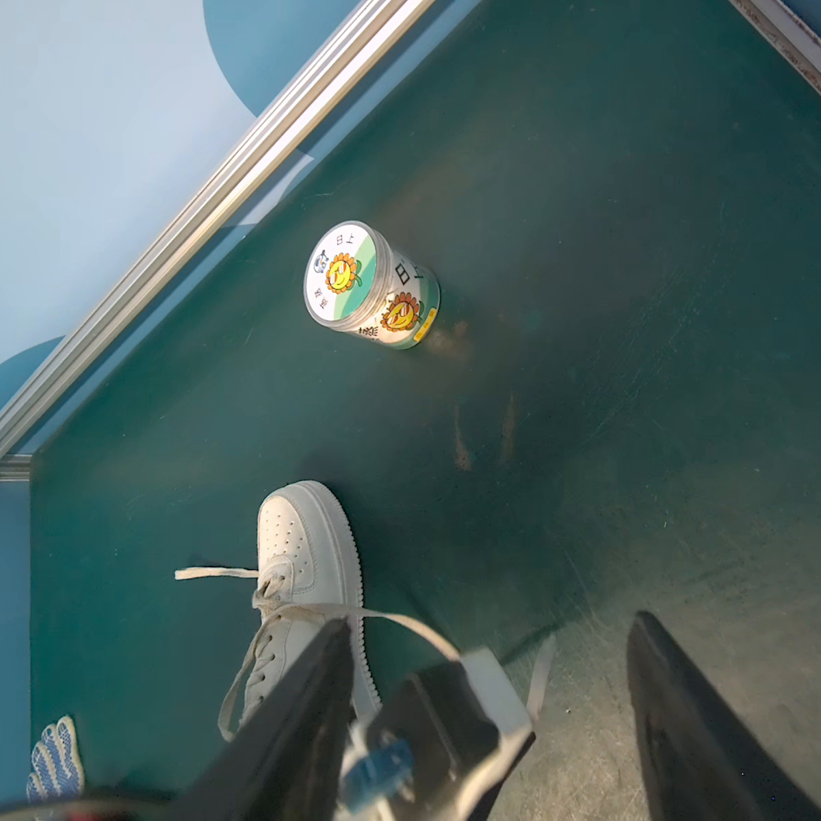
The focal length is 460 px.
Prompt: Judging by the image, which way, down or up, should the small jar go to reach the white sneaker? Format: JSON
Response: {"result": "down"}

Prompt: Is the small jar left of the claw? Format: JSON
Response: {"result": true}

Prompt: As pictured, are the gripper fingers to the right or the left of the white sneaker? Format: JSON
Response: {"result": "right"}

